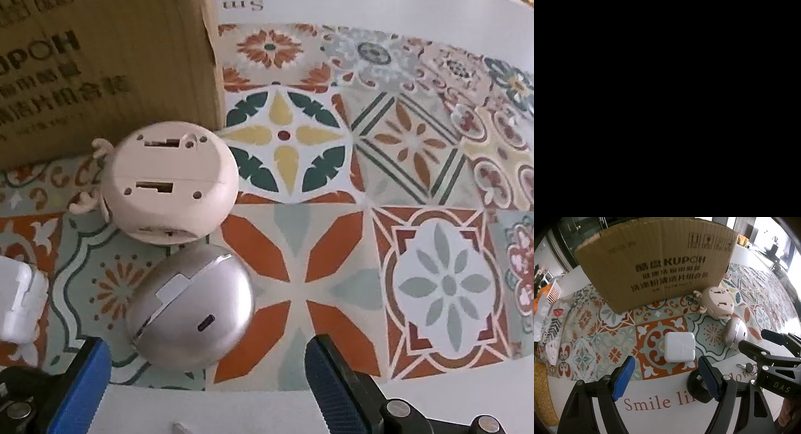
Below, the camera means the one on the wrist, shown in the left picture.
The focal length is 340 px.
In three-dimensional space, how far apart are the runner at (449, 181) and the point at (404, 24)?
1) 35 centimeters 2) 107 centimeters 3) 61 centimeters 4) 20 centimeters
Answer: 4
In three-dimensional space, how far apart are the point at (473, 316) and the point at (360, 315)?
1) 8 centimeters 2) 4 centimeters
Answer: 1
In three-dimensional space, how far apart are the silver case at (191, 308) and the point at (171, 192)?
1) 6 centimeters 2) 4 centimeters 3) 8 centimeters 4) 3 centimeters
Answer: 1
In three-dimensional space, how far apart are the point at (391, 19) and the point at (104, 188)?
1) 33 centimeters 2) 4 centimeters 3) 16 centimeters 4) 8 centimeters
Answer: 1
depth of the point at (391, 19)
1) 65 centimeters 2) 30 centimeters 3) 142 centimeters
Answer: 2
